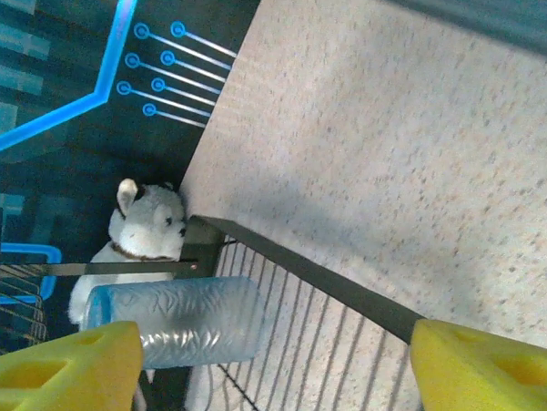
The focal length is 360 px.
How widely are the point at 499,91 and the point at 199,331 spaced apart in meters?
0.274

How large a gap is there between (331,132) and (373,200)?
82mm

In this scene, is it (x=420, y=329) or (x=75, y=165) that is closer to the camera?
(x=420, y=329)

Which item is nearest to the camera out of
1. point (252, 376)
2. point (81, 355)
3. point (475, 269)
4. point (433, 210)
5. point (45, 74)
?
point (81, 355)

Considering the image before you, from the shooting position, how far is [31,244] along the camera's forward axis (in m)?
0.528

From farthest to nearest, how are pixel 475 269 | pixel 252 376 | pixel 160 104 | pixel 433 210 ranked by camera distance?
pixel 160 104 → pixel 252 376 → pixel 433 210 → pixel 475 269

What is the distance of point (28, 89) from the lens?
405 mm

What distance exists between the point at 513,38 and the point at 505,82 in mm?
28

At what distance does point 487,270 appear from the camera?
217 mm

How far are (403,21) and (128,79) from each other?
0.329m

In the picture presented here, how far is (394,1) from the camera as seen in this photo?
295 millimetres

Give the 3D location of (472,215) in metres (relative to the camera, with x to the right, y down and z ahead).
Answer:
(0.127, 0.006, 0.227)

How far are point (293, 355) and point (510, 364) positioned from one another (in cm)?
28.5

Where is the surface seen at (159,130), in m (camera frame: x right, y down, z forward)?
(-0.162, -0.106, 0.505)

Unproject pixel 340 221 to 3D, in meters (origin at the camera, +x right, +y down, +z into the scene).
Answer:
(0.058, 0.014, 0.309)

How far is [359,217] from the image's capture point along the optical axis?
29.6cm

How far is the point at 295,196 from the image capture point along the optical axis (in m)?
0.359

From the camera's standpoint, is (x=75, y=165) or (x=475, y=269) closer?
(x=475, y=269)

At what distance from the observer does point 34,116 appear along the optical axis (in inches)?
16.71

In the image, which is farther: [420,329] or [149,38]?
[149,38]

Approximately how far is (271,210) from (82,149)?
0.282 meters

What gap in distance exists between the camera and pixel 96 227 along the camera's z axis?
0.557 metres

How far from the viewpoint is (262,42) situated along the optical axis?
0.440 metres
